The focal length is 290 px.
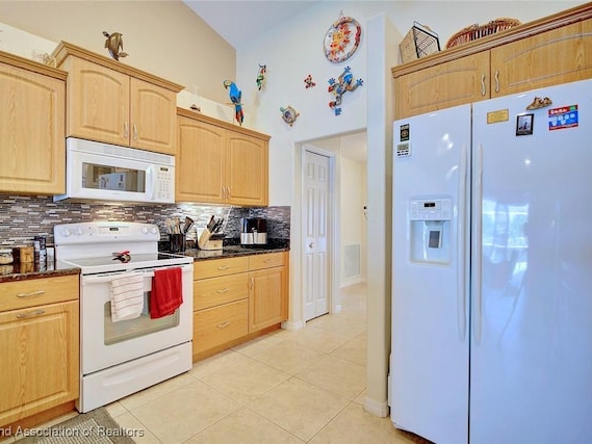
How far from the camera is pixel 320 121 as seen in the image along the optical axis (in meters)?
3.13

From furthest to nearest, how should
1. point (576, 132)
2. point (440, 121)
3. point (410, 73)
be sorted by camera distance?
point (410, 73) > point (440, 121) > point (576, 132)

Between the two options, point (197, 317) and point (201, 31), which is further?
point (201, 31)

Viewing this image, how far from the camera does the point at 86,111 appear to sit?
199cm

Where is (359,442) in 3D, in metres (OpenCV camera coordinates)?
(0.35, 1.23, 1.63)

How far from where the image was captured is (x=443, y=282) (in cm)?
151

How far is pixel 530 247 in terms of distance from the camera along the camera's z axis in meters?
1.32

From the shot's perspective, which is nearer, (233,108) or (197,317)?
(197,317)

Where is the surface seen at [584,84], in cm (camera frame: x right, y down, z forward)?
(119, -57, 124)

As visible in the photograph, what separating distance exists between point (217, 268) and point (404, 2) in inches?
115

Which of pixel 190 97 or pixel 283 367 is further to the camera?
pixel 190 97

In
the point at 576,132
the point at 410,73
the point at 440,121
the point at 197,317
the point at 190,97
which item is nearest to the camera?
the point at 576,132

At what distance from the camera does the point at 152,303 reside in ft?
6.74

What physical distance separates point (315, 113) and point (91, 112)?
207 cm

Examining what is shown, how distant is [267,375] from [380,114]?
2.11 m

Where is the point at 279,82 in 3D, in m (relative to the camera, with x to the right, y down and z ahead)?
(-0.21, -1.66, 3.45)

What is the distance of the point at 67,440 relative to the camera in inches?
61.7

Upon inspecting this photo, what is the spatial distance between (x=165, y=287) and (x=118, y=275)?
338 mm

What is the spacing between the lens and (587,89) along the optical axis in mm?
1228

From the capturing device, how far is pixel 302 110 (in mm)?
3260

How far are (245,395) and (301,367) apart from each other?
0.59 metres

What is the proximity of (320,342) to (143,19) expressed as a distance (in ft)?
12.2

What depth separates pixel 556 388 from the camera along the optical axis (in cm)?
125
